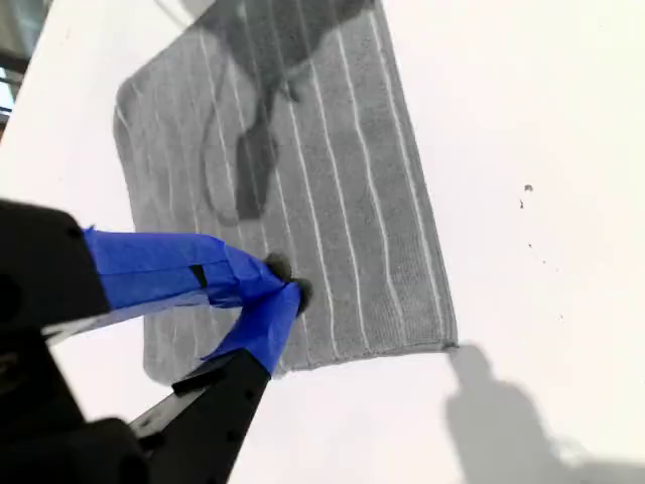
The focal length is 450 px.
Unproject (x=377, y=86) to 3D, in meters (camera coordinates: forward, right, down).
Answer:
(0.283, 0.032, -0.096)

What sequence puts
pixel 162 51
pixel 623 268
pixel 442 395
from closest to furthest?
1. pixel 623 268
2. pixel 442 395
3. pixel 162 51

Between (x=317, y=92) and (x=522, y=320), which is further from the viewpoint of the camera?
(x=317, y=92)

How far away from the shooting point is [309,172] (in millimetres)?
314

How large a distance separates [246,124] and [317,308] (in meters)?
0.155

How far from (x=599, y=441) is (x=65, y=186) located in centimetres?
57.4

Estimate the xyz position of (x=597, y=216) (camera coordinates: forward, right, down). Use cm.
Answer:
(20.9, 12.4, -1.1)

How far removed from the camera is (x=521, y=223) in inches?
9.02

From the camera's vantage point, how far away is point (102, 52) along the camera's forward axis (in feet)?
1.667

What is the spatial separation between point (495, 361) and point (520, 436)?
1.44 inches

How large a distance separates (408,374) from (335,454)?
7.6cm

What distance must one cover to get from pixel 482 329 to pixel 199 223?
249mm

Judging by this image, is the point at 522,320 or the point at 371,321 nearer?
the point at 522,320

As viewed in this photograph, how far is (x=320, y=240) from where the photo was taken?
0.305m

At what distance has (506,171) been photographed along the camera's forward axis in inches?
9.25

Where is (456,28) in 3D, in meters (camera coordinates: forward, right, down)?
(0.255, 0.072, -0.118)

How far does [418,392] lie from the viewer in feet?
0.845

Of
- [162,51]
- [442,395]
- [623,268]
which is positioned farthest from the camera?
[162,51]

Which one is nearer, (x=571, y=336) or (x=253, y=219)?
(x=571, y=336)

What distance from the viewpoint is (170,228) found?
41.4 centimetres

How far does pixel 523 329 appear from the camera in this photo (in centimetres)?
22.6

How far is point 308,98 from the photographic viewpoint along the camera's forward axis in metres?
0.315

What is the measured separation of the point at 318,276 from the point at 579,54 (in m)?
0.189
